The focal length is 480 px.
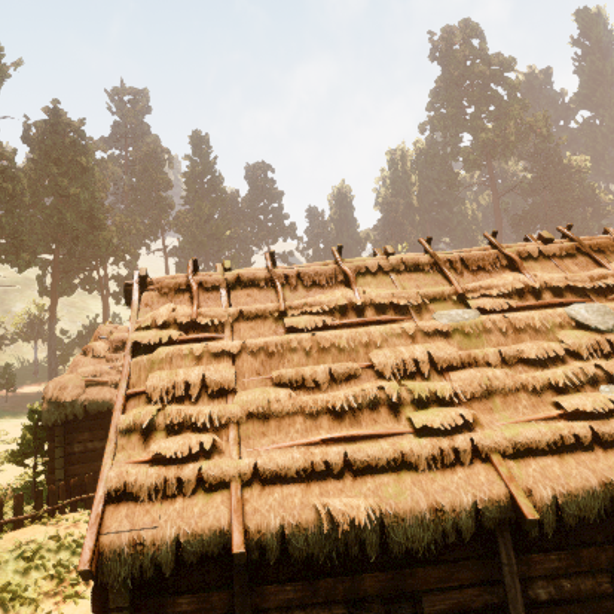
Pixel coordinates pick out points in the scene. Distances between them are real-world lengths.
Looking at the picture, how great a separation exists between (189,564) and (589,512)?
5.95 m

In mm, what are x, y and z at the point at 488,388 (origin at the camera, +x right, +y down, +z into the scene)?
(3162, 1389, 9163)

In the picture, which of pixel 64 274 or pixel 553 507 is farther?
pixel 64 274

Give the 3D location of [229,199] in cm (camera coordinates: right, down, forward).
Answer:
(-1287, -1769, 7540)

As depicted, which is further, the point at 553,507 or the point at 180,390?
the point at 180,390

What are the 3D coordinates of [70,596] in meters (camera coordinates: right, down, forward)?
(-6.03, 7.24, 12.30)

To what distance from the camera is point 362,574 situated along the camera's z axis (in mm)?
7715

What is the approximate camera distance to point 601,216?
79.2 meters

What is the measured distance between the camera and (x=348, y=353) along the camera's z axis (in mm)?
9756

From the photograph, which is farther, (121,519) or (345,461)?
(345,461)

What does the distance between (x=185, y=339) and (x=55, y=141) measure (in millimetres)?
46258

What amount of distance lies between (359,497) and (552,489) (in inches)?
112

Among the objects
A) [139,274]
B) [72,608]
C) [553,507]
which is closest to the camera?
[553,507]

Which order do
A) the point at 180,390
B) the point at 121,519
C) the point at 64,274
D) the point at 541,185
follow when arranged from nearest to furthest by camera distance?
the point at 121,519 → the point at 180,390 → the point at 64,274 → the point at 541,185

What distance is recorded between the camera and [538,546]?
8.14 m

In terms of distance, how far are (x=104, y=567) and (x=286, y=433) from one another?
3.30 m

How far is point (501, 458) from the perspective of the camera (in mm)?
8114

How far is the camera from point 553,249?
1240 centimetres

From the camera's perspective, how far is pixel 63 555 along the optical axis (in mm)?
13304

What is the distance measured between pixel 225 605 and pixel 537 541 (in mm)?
4792

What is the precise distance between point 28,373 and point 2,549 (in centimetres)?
5360

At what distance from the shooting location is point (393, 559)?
7.82m

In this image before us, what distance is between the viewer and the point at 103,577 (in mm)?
6862
